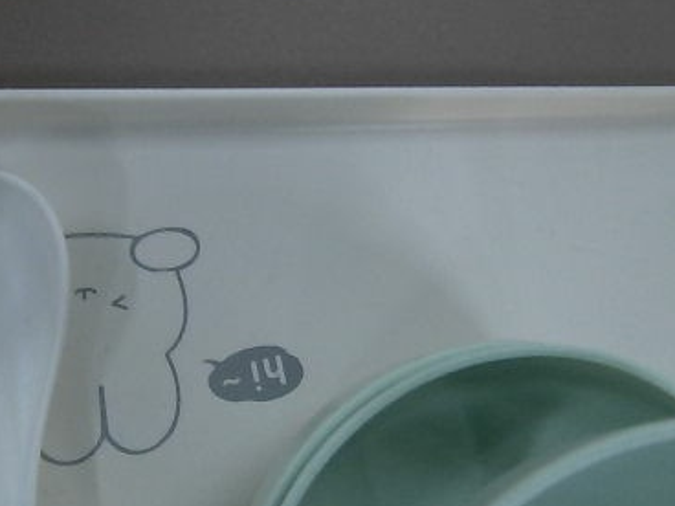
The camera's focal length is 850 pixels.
Prompt: Say the depth of point [167, 470]. Report lengths in inches. Leave out the unit.
Response: 9.3

Prompt: How far off is point [442, 505] from whoever took this picture, in inches? Leave out the unit.
Response: 9.4

Prompt: How far do you reckon point [446, 268] is from point [169, 440], in inches? Leave out the unit.
Response: 3.9

Prompt: Let me know the depth of point [66, 224]. Report lengths in inches. Leave out the unit.
Response: 9.0

Prompt: Using depth, how far is point [288, 409] from point [575, 334], in inches? Leave out the unit.
Response: 4.0

Prompt: farther from camera: point [169, 440] or point [575, 334]?
Response: point [575, 334]

